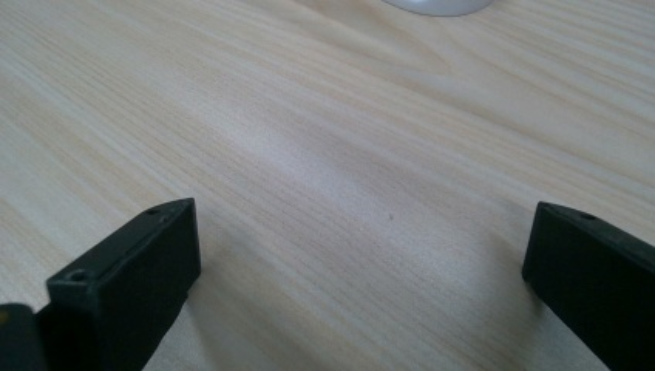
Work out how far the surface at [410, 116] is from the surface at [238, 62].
It comes to 72 mm.

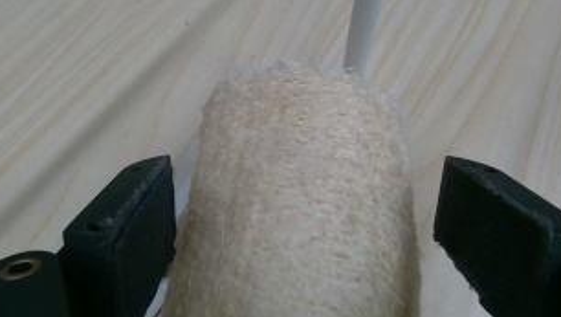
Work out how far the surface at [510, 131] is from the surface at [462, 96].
It comes to 24 mm.

